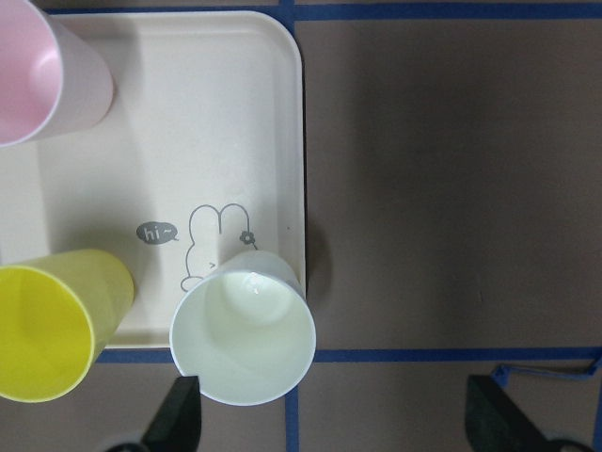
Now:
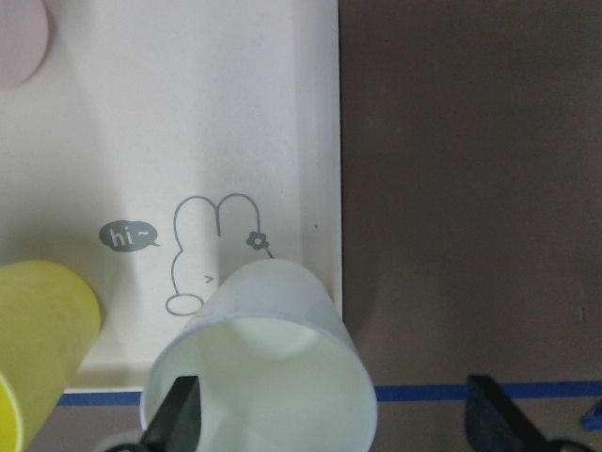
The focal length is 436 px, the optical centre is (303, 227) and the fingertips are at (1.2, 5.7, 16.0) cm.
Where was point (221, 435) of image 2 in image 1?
[219, 364]
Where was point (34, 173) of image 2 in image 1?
[94, 187]
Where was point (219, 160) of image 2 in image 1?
[222, 180]
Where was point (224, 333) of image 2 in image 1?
[221, 305]
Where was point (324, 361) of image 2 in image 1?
[292, 322]
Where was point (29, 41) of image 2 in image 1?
[100, 100]
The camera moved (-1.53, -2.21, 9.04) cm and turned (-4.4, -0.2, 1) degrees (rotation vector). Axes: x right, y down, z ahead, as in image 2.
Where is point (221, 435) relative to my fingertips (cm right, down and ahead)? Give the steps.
Same point in image 1: (219, 364)
Lens distortion: small
Corrected for the turn = (219, 364) rotated by (4.4, 0.2, -1) degrees = (224, 329)
Shift in y = 329 - 435 = -106 px
Pixels from centre = 329 - 227 = 102 px
Depth = (focal length * move down - pixels from centre * move ahead) / shift = (436 * (-2.21) - 102 * 9.04) / (-106) = (-963.56 - 922.08) / (-106) = -1885.64 / (-106) = 17.8 cm
Right of the camera = (x - centre x) * depth / focal length = (221 - 303) * 17.8 / 436 = -3.3 cm
Down from the camera = (y - centre y) * depth / focal length = (435 - 227) * 17.8 / 436 = 8.5 cm
From the fingertips = (right, down, depth) - fingertips = (-3.3, 8.5, 17.8) - (1.2, 5.7, 16.0) = (-4.5, 2.8, 1.8) cm
Between the fingers? no
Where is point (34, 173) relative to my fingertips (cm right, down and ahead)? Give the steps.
Same point in image 1: (94, 187)
Lens distortion: small
Corrected for the turn = (94, 187) rotated by (4.4, 0.2, -1) degrees = (93, 157)
Shift in x = 93 - 34 = 59 px
Pixels from centre = 93 - 303 = -210 px
Depth = (focal length * move right - pixels from centre * move ahead) / shift = (436 * (-1.53) - (-210) * 9.04) / 59 = (-667.08 - (-1898.4)) / 59 = 1231.32 / 59 = 20.9 cm
Right of the camera = (x - centre x) * depth / focal length = (34 - 303) * 20.9 / 436 = -12.9 cm
Down from the camera = (y - centre y) * depth / focal length = (173 - 227) * 20.9 / 436 = -2.6 cm
From the fingertips = (right, down, depth) - fingertips = (-12.9, -2.6, 20.9) - (1.2, 5.7, 16.0) = (-14.1, -8.3, 4.9) cm
Between the fingers? no
